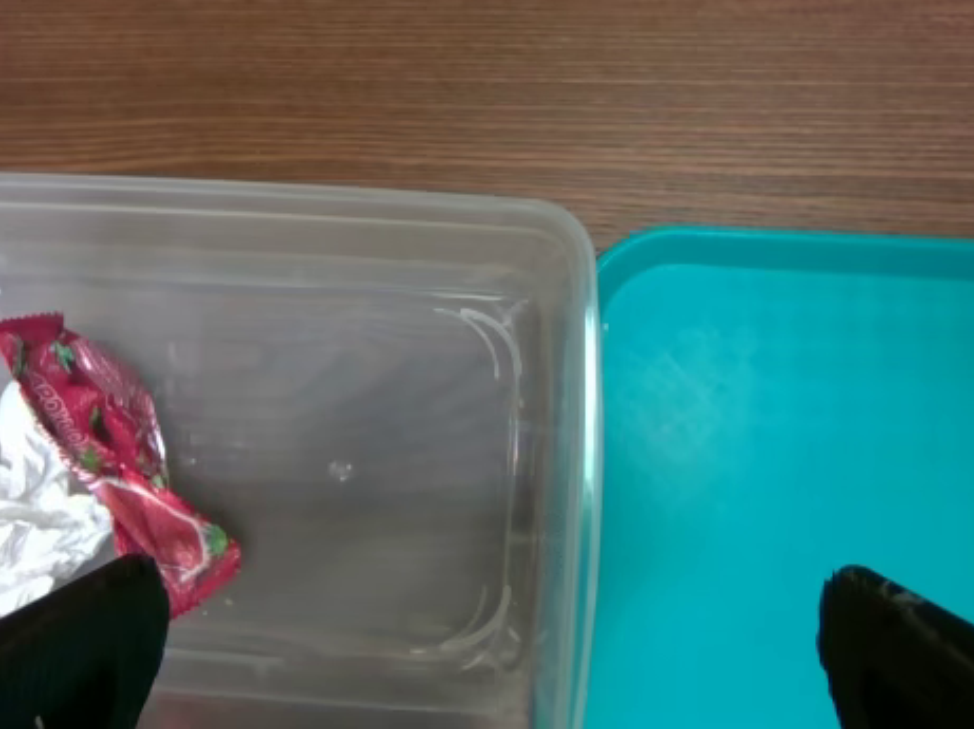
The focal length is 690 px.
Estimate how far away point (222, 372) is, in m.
0.31
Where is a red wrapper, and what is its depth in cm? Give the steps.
Position in the image: (87, 398)
Edge pixels: (33, 315), (210, 593)
Apparent size = √((210 - 33)² + (593 - 315)²) = 330 px
True size ≈ 12.9 cm
Depth = focal length · true size / apparent size = 690 · 12.9 / 330 = 27.0 cm
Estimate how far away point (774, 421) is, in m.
0.30
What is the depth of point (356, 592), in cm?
30.0
